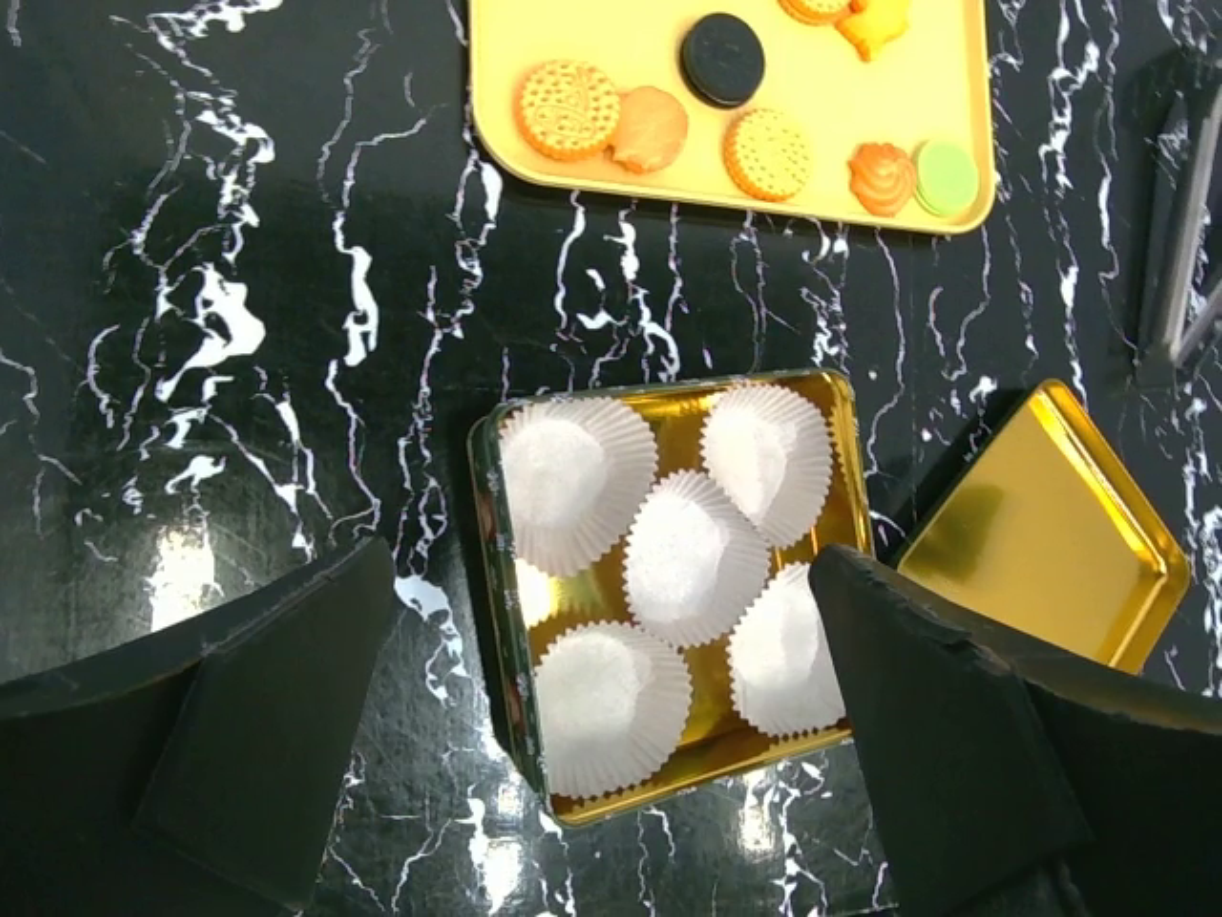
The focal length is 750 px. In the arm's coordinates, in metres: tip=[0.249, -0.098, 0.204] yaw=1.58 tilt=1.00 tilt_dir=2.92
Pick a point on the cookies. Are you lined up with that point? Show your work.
Cookies: pixel (569, 109)
Spot straight below the gripper: (458, 545)
Gap right in the picture ≈ 0.041 m
Gap up in the picture ≈ 0.201 m
Picture right, in the arm's axes = (cos(yaw), sin(yaw)) = (cos(1.58), sin(1.58)) = (-0.009, 1.000)
Picture up, in the arm's axes = (-sin(yaw), cos(yaw)) = (-1.000, -0.009)
Move = gap right × picture right + gap up × picture up = 0.041 × (-0.009, 1.000) + 0.201 × (-1.000, -0.009) = (-0.201, 0.039) m
New position = tip + move = (0.249, -0.098) + (-0.201, 0.039) = (0.048, -0.059) m
Distance to move = √((-0.201)² + 0.039²) = 0.205 m
Lined up (within 0.02 m)? 0.205 ≥ 0.02, so no
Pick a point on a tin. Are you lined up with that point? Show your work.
Tin: pixel (493, 574)
Spot straight below the gripper: (458, 545)
Gap right in the picture ≈ 0.013 m
Gap up in the picture ≈ -0.012 m
Picture right, in the arm's axes = (cos(yaw), sin(yaw)) = (cos(1.58), sin(1.58)) = (-0.009, 1.000)
Picture up, in the arm's axes = (-sin(yaw), cos(yaw)) = (-1.000, -0.009)
Move = gap right × picture right + gap up × picture up = 0.013 × (-0.009, 1.000) + (-0.012) × (-1.000, -0.009) = (0.012, 0.013) m
New position = tip + move = (0.249, -0.098) + (0.012, 0.013) = (0.261, -0.085) m
Distance to move = √(0.012² + 0.013²) = 0.018 m
Lined up (within 0.02 m)? 0.018 < 0.02, so yes
